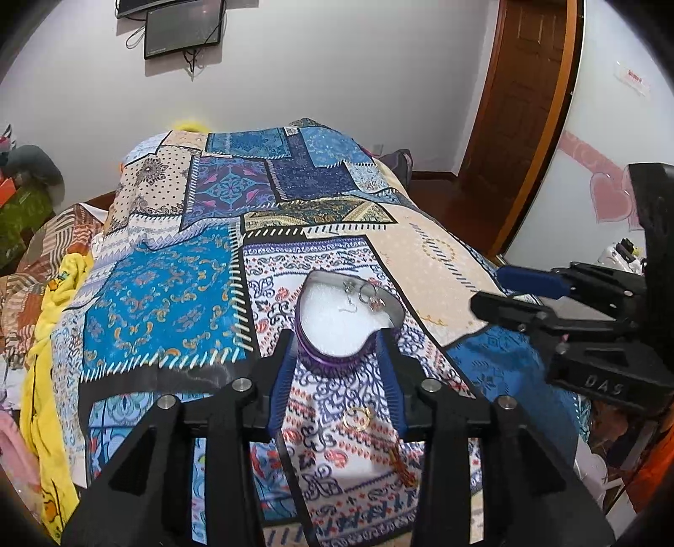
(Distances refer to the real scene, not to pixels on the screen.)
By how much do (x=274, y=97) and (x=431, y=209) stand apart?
49.43 inches

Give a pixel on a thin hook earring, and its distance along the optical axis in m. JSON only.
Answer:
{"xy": [347, 287], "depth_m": 0.258}

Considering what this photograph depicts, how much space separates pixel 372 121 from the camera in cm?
150.5

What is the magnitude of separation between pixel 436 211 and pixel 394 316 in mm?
1671

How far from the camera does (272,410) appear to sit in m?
0.070

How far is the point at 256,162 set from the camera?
2.023 ft

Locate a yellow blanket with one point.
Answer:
(46, 370)

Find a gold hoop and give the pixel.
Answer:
(357, 417)

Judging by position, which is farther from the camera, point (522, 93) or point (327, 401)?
point (522, 93)

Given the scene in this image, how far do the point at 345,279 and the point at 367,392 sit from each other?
0.370 ft

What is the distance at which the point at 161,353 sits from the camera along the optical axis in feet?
0.616

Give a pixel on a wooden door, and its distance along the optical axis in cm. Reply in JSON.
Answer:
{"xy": [518, 105], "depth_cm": 122.2}

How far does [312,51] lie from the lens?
1035mm

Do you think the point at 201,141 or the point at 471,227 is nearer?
the point at 201,141

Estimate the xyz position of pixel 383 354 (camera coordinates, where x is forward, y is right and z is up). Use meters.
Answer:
(0.106, 0.020, -0.036)

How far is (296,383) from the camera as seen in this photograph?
19.7 cm

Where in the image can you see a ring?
[370,293]

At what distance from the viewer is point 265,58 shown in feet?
3.205

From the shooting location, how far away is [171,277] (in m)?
0.265

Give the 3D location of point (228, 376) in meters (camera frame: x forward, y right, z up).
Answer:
(0.194, -0.093, -0.090)

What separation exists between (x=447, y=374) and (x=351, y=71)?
1615mm

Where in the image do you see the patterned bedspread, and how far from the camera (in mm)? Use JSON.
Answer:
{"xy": [169, 303], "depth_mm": 237}

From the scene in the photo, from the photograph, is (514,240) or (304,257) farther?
(514,240)
